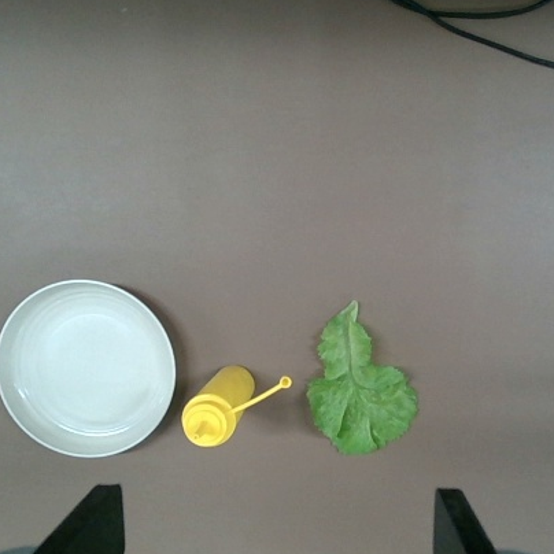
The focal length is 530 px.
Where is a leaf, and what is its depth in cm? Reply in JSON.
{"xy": [365, 402], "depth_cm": 59.4}
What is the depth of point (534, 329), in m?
0.599
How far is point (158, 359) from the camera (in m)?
0.594
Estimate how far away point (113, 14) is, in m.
0.566
